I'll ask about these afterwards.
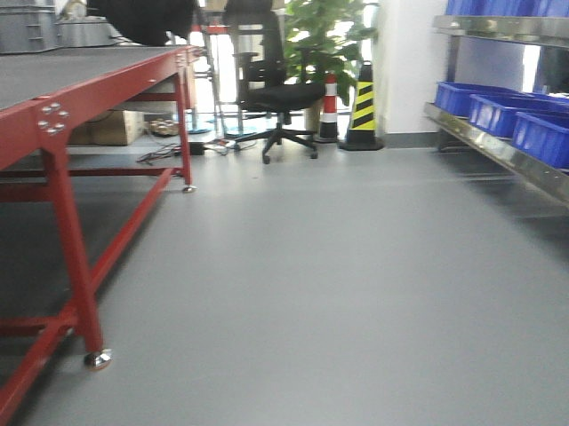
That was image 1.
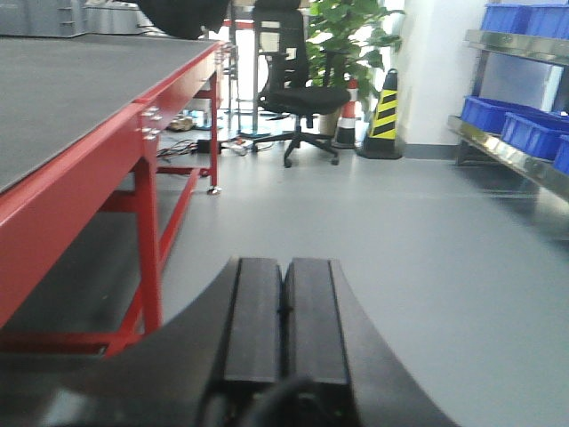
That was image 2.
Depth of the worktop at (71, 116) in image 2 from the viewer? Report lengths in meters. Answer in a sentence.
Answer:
Measured from the camera, the worktop at (71, 116) in image 2 is 0.73 meters away.
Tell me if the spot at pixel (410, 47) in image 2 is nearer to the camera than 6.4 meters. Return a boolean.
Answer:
True
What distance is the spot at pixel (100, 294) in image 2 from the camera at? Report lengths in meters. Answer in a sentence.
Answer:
The spot at pixel (100, 294) in image 2 is at a depth of 1.59 meters.
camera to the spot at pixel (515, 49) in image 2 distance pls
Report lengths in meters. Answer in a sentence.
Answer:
The spot at pixel (515, 49) in image 2 appears at a camera distance of 2.29 meters.
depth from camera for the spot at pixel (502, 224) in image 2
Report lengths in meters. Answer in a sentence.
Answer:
The picture puts the spot at pixel (502, 224) in image 2 at a depth of 2.27 meters.
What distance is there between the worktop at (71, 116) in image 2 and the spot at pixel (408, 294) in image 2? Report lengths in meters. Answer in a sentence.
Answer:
The distance of the worktop at (71, 116) in image 2 from the spot at pixel (408, 294) in image 2 is about 1.37 meters.
